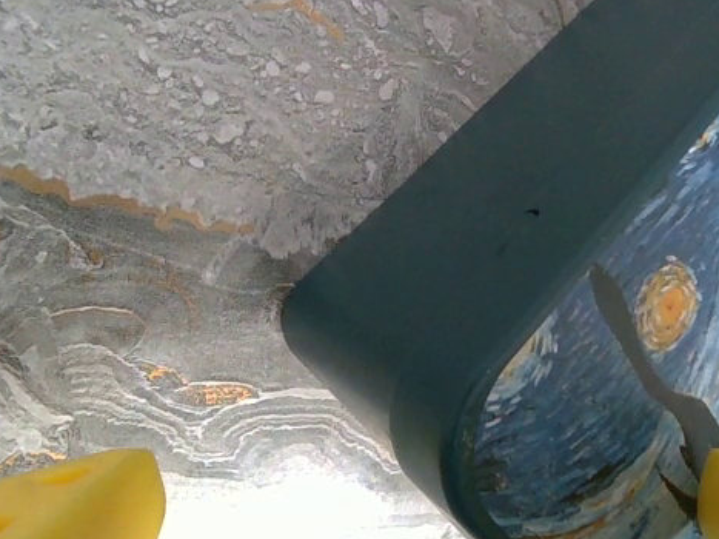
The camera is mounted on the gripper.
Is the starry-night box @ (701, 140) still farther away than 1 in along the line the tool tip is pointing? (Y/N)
N

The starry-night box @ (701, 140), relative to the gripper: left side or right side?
right

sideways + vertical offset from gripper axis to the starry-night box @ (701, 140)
1.5 in right, 2.0 in up

